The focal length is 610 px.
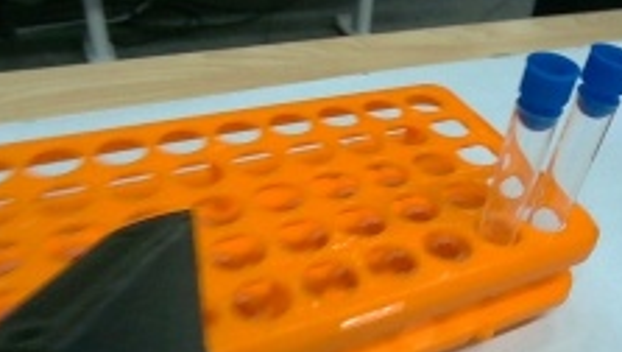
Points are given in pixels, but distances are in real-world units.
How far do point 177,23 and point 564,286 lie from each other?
6.102ft

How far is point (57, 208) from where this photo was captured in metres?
0.217

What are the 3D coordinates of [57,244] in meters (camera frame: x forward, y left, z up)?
(0.203, 0.078, -0.022)

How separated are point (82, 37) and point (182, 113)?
1629 mm

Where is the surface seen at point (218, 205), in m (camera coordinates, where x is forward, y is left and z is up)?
(0.221, 0.031, -0.011)

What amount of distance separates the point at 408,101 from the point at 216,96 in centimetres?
13.4

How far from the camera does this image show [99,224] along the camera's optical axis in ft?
0.685

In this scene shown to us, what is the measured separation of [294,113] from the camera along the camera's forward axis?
27.2 cm

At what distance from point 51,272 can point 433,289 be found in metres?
0.116

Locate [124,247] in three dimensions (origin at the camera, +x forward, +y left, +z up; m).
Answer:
(0.084, 0.024, -0.010)

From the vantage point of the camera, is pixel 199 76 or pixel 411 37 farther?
pixel 411 37

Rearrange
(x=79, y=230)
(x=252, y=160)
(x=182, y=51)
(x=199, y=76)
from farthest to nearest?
(x=182, y=51)
(x=199, y=76)
(x=252, y=160)
(x=79, y=230)

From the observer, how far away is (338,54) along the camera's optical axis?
1.578 ft

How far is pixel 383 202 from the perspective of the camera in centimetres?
22.5

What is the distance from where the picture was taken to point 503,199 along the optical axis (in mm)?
199

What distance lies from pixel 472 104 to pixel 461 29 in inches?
7.00

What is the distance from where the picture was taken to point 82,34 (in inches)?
73.15

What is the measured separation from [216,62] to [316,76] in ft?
0.234

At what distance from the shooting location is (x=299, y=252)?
0.661 feet

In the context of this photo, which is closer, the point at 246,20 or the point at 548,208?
the point at 548,208

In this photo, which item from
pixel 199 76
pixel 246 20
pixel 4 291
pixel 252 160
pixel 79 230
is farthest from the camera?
pixel 246 20

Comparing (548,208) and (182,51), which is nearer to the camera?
(548,208)

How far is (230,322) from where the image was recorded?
0.177 m
